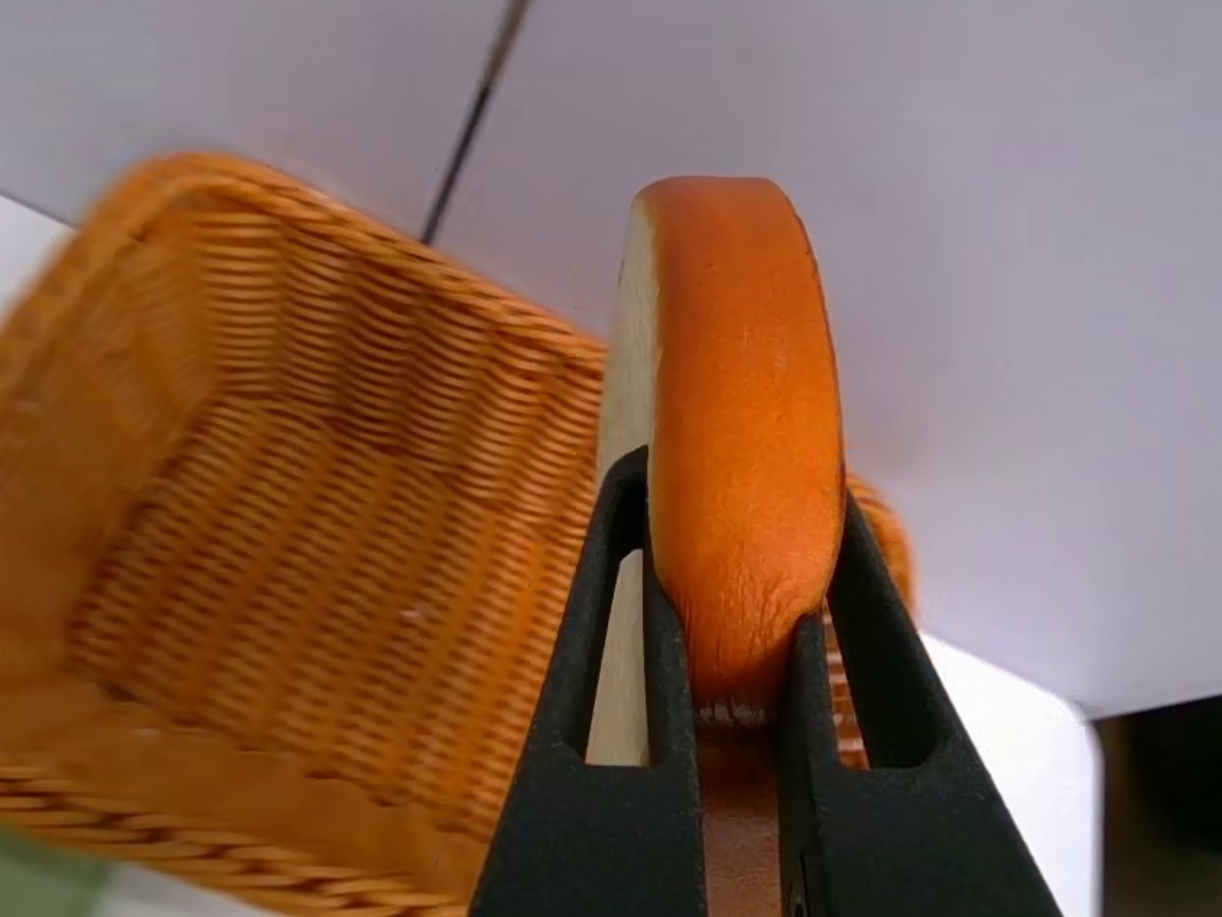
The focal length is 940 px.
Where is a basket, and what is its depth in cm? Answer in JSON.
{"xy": [176, 624], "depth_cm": 31.0}
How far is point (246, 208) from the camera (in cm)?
29.5
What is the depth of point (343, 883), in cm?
23.1
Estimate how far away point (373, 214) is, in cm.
30.8
